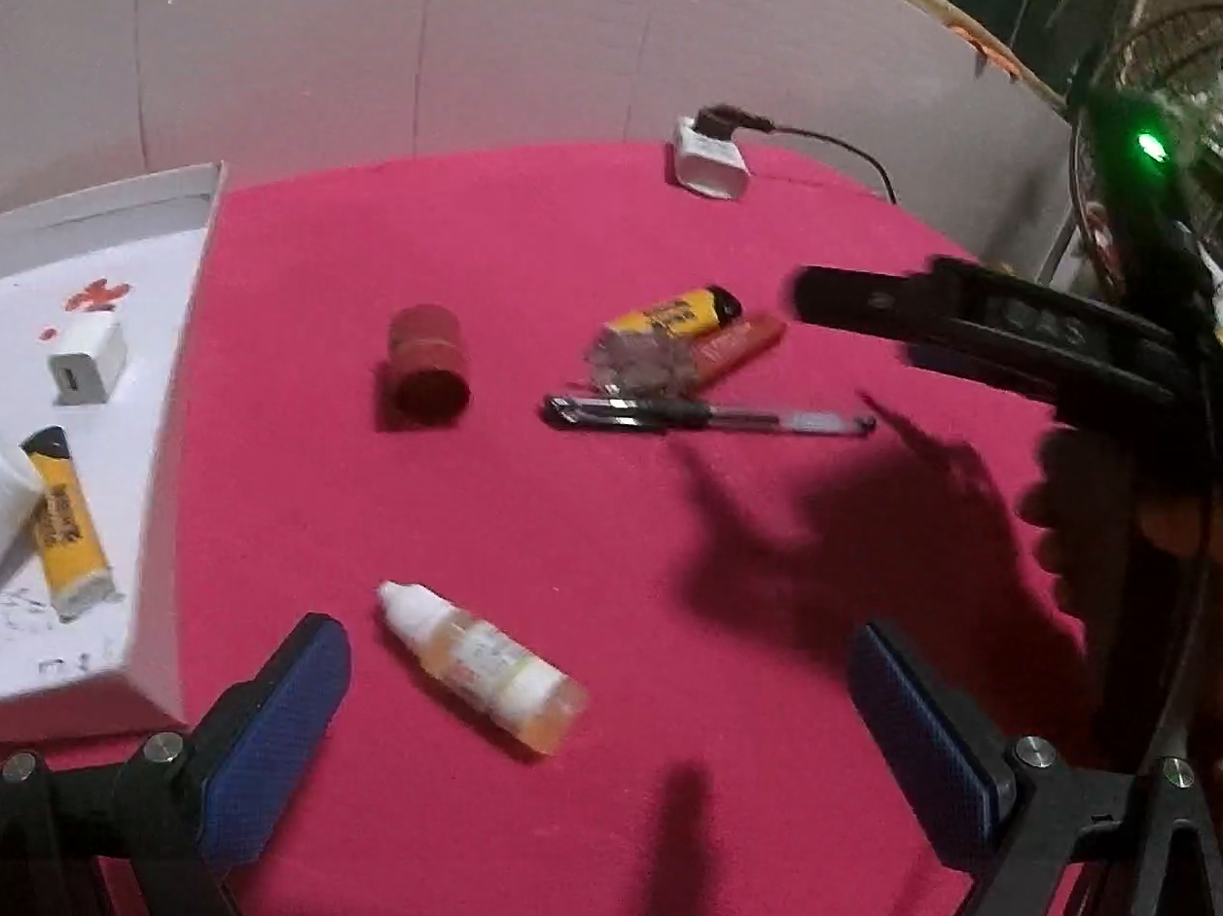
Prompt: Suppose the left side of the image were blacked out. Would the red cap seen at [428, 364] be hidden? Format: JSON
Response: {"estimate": "yes"}

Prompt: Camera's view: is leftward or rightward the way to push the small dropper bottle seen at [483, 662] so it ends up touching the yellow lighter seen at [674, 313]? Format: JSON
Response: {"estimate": "rightward"}

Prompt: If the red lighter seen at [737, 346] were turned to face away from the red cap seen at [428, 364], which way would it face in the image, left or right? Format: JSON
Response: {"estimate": "right"}

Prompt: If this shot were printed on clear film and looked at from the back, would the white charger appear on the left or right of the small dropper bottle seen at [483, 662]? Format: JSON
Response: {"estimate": "right"}

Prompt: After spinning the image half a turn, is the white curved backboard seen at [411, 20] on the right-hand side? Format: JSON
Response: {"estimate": "yes"}

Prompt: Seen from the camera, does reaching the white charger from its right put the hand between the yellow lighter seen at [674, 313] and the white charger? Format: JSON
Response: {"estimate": "yes"}

